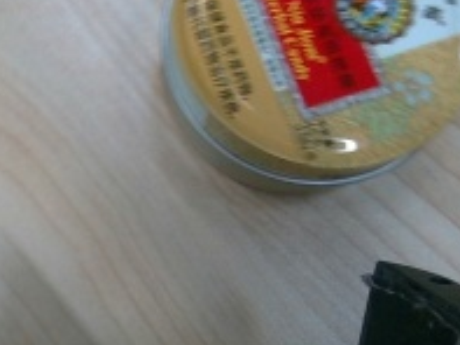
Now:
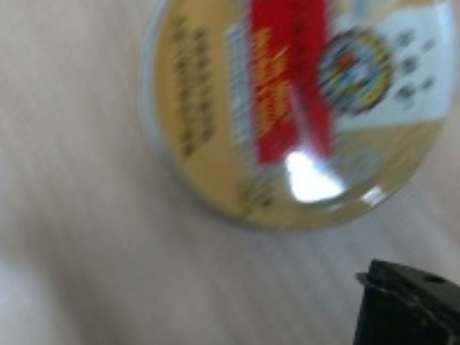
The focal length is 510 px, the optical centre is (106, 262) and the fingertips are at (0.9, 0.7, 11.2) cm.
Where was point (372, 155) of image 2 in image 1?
[422, 74]
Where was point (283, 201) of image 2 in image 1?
[346, 137]
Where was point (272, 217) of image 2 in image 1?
[340, 156]
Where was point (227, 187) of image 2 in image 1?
[284, 133]
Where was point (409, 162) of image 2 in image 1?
out of view
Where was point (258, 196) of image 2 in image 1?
[318, 137]
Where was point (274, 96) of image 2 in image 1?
[302, 43]
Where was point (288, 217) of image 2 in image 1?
[357, 153]
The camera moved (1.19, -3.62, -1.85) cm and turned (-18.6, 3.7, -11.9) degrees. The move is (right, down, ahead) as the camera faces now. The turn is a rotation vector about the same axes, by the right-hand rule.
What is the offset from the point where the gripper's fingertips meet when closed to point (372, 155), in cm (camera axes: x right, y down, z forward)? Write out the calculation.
Match in image 1: (422, 74)
Lens distortion: small
With the camera's turn undone = (422, 74) rotated by (18.6, -3.7, 11.9) degrees = (480, -50)
Disparity in y = -50 - 155 = -205 px
Pixels from centre = -50 - 262 = -312 px
Depth = (focal length * move down - pixels from centre * move ahead) / disparity = (510 * (-3.62) - (-312) * (-1.85)) / (-205) = (-1846.2 - 577.2) / (-205) = -2423.4 / (-205) = 11.8 cm
Right of the camera = (x - centre x) * depth / focal length = (372 - 106) * 11.8 / 510 = 6.2 cm
Down from the camera = (y - centre y) * depth / focal length = (155 - 262) * 11.8 / 510 = -2.5 cm
From the fingertips = (right, down, depth) - fingertips = (6.2, -2.5, 11.8) - (0.9, 0.7, 11.2) = (5.3, -3.2, 0.6) cm
Between the fingers? no
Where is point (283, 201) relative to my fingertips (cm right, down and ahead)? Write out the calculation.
Match in image 1: (346, 137)
Lens distortion: small
With the camera's turn undone = (346, 137) rotated by (18.6, -3.7, 11.9) degrees = (375, 6)
Disparity in y = 6 - 201 = -195 px
Pixels from centre = 6 - 262 = -256 px
Depth = (focal length * move down - pixels from centre * move ahead) / disparity = (510 * (-3.62) - (-256) * (-1.85)) / (-195) = (-1846.2 - 473.6) / (-195) = -2319.8 / (-195) = 11.9 cm
Right of the camera = (x - centre x) * depth / focal length = (283 - 106) * 11.9 / 510 = 4.1 cm
Down from the camera = (y - centre y) * depth / focal length = (201 - 262) * 11.9 / 510 = -1.4 cm
From the fingertips = (right, down, depth) - fingertips = (4.1, -1.4, 11.9) - (0.9, 0.7, 11.2) = (3.2, -2.1, 0.7) cm
Between the fingers? no
